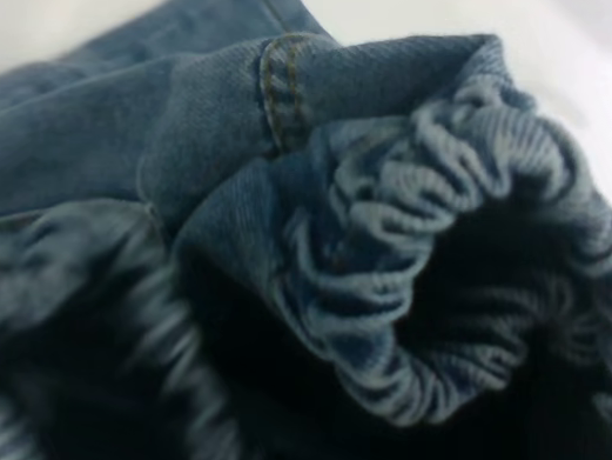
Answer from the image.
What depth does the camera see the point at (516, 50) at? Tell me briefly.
It's roughly 41.2 cm from the lens.
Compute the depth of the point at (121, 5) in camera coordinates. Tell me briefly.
I'd estimate 34.9 cm.
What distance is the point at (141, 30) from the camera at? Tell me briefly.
That's 34.9 cm.
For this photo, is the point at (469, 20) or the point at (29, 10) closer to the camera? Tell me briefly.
The point at (29, 10) is nearer.
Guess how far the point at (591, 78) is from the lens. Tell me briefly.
I'd estimate 42.6 cm.
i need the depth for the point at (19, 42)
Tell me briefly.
33.1 cm.
